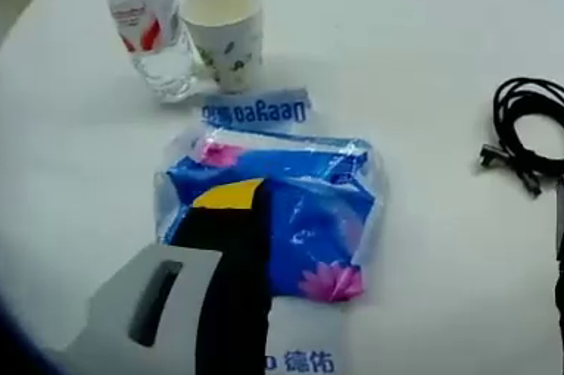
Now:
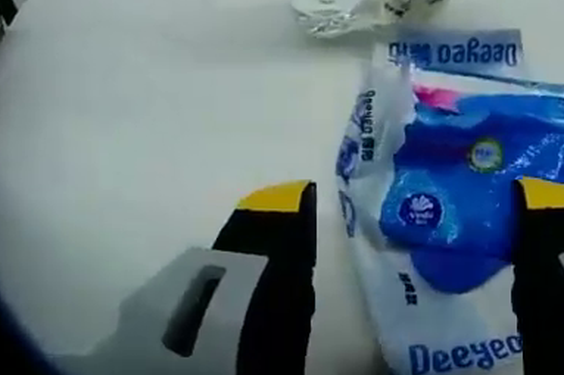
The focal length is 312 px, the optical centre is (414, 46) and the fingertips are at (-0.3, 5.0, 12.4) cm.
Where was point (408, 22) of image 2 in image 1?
[225, 86]
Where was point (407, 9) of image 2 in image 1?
[220, 76]
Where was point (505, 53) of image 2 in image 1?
[294, 111]
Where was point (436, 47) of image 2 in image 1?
[233, 109]
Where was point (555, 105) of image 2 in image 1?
[326, 160]
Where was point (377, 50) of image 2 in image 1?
[194, 113]
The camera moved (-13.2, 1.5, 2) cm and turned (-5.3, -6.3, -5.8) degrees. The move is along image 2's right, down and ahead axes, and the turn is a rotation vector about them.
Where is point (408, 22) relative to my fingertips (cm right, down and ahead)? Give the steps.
Match in image 1: (225, 86)
Lens distortion: too large to triangulate
Depth by eye ≈ 23.0 cm
Right of the camera = (x − centre x) × depth ÷ focal length = (408 − 414) × 23.0 ÷ 312 = -0.4 cm
Down from the camera = (y − centre y) × depth ÷ focal length = (22 − 46) × 23.0 ÷ 312 = -1.8 cm
Offset = (right, down, depth) − fingertips = (-0.4, -1.8, 23.0) − (-0.3, 5.0, 12.4) = (-0.1, -6.8, 10.6) cm
Would the fingertips close on that exact spot? no
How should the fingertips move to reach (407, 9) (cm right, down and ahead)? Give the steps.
Match in image 1: (220, 76)
Lens distortion: too large to triangulate
Depth by eye ≈ 22.0 cm
Right of the camera = (x − centre x) × depth ÷ focal length = (407 − 414) × 22.0 ÷ 312 = -0.5 cm
Down from the camera = (y − centre y) × depth ÷ focal length = (9 − 46) × 22.0 ÷ 312 = -2.6 cm
Offset = (right, down, depth) − fingertips = (-0.5, -2.6, 22.0) − (-0.3, 5.0, 12.4) = (-0.2, -7.6, 9.6) cm
Would the fingertips close on that exact spot? no
